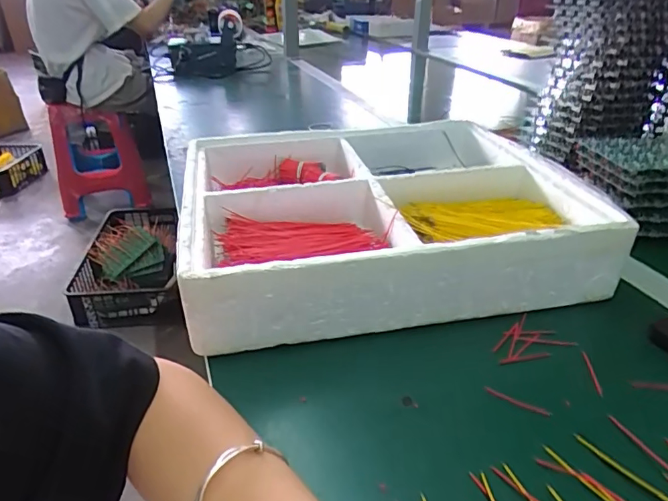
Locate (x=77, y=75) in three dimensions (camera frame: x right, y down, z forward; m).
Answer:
(-1.248, -0.851, 2.358)

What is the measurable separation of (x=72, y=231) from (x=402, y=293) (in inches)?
91.59

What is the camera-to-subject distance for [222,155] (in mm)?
656

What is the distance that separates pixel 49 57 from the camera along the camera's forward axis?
2.283 meters

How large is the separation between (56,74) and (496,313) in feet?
8.732

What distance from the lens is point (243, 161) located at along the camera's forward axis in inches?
25.75

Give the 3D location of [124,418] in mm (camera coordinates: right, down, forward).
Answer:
(-117, 93, 271)

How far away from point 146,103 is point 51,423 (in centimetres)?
237.2

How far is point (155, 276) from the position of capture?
1.670 m

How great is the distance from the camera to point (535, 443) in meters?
0.325

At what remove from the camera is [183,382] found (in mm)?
317

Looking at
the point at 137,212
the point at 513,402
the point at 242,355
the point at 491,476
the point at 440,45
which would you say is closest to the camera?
the point at 491,476

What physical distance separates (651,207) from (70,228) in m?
2.430

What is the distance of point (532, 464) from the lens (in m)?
0.311

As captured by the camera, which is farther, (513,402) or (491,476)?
(513,402)

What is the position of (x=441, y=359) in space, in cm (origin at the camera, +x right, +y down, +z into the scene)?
(8.3, 8.4, 38.7)

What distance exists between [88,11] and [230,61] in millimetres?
1235

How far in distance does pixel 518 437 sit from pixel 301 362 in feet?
0.546

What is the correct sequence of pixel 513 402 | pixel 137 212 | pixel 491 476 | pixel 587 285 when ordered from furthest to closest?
1. pixel 137 212
2. pixel 587 285
3. pixel 513 402
4. pixel 491 476

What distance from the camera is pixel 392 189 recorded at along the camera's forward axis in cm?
53.3

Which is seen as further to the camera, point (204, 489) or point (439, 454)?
point (439, 454)

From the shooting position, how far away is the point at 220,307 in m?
0.376
